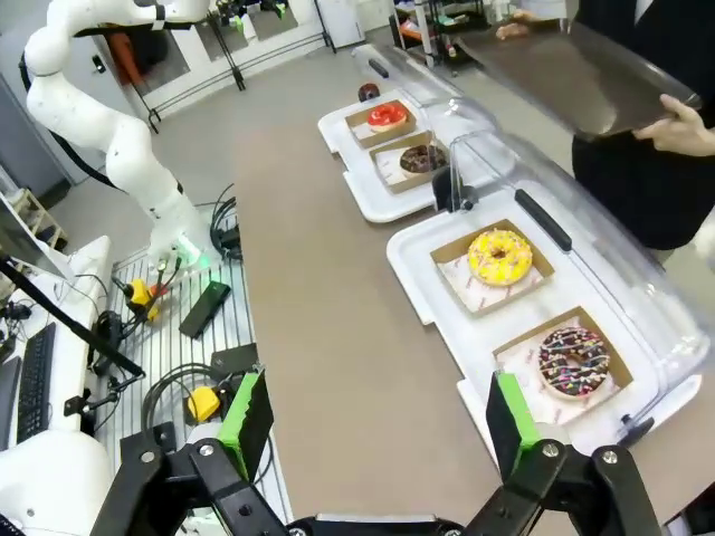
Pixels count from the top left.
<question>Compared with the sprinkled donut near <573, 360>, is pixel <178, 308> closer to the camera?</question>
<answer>No.</answer>
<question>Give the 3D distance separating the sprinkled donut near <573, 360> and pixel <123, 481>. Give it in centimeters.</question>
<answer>Roughly 48.2 cm.</answer>
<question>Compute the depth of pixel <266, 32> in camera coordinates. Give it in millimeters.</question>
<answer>Roughly 3621 mm.</answer>
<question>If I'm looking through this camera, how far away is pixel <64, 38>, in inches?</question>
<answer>Roughly 22.5 in.</answer>
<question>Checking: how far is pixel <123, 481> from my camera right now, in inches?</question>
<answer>Roughly 3.1 in.</answer>
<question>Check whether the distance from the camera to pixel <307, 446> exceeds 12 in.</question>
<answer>Yes.</answer>
